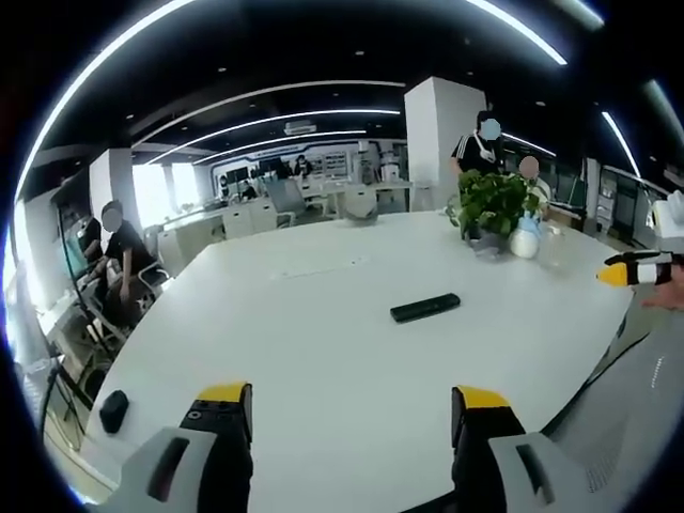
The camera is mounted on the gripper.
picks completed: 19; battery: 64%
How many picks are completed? 19 picks are completed.
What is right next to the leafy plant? A small white and light blue object.
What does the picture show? A wide fisheye view of an office with a large white table in front of a gripper, a dark remote and a green plant on it, and people in the background.
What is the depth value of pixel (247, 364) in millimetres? 334
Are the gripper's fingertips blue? No, they're yellow.
